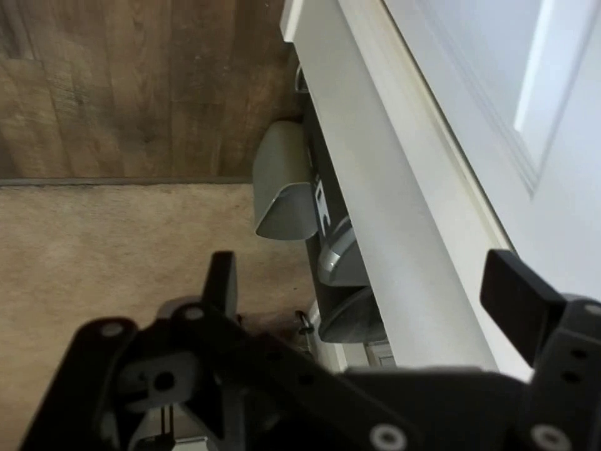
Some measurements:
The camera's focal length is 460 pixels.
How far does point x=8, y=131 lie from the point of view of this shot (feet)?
It's roughly 4 feet from the lens.

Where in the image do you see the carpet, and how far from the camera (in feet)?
x=93, y=250, 6 feet

